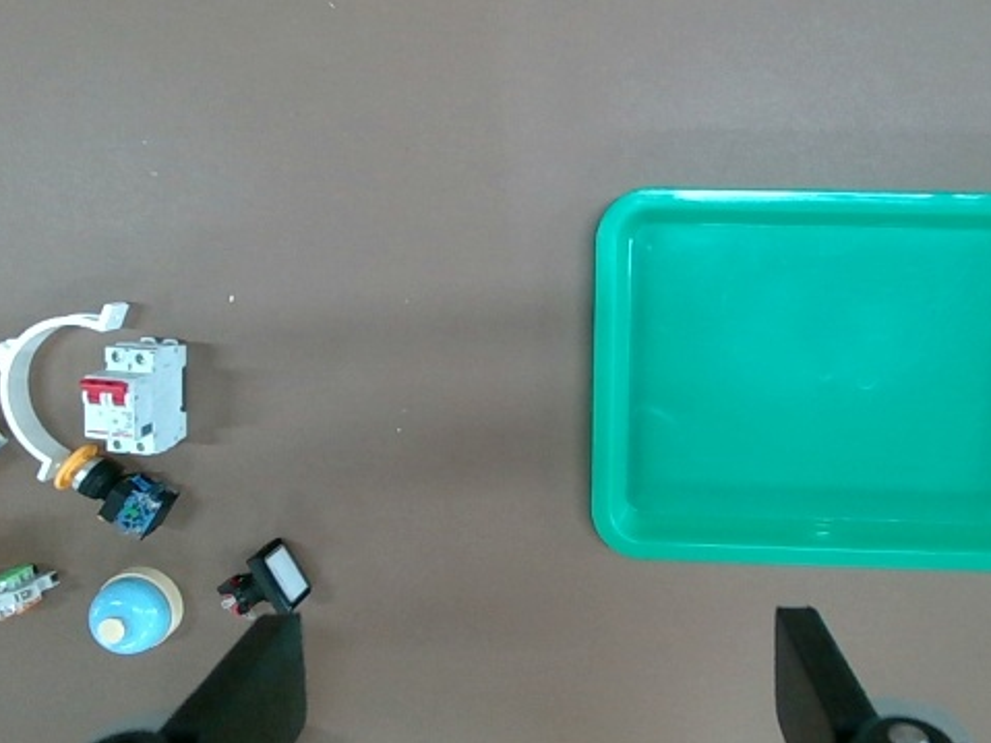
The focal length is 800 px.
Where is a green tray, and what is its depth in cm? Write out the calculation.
Position in the image: (838, 375)
Edge pixels: (839, 564), (846, 193)
Span in pixels = sqrt((846 - 839)**2 + (564 - 193)**2) = 371 px
True span ~ 26.2 cm
Distance = focal length * true span / span in pixels = 800 * 26.2 / 371 = 56.5 cm
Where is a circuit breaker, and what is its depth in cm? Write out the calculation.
Position in the image: (135, 410)
Edge pixels: (132, 342), (135, 452)
Span in pixels = sqrt((135 - 132)**2 + (452 - 342)**2) = 110 px
True span ~ 7.7 cm
Distance = focal length * true span / span in pixels = 800 * 7.7 / 110 = 56.0 cm
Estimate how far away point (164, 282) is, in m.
0.60
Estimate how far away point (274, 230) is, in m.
0.59
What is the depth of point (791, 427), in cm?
58.4
